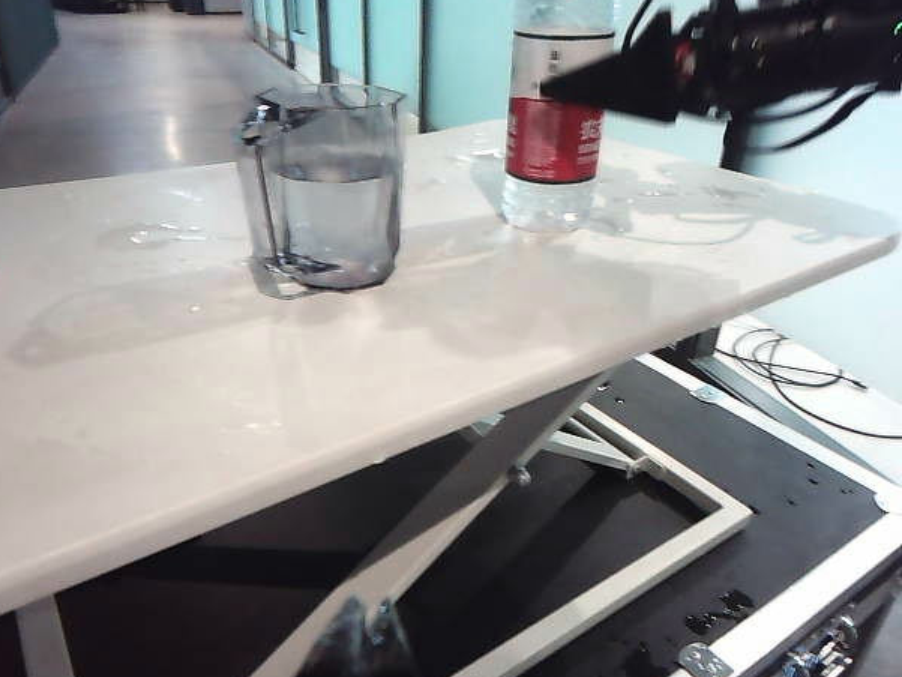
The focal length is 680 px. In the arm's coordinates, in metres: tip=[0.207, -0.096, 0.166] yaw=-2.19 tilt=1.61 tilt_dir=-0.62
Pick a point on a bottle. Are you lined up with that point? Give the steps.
Bottle: at (563, 27)
Where the gripper would land if it went straight down: below the picture
Error right in the picture ≈ 0.085 m
Error up in the picture ≈ 0.392 m
Picture right, in the arm's axes = (cos(yaw), sin(yaw)) = (cos(-2.19), sin(-2.19)) = (-0.580, -0.814)
Picture up, in the arm's axes = (-sin(yaw), cos(yaw)) = (0.814, -0.580)
Move = error right · picture right + error up · picture up = 0.085 · (-0.580, -0.814) + 0.392 · (0.814, -0.580) = (0.270, -0.297) m
New position = tip + move = (0.207, -0.096) + (0.270, -0.297) = (0.477, -0.393) m
Length of the move = √(0.270² + (-0.297)²) = 0.401 m
Lined up (within 0.02 m)? 0.401 ≥ 0.02, so no
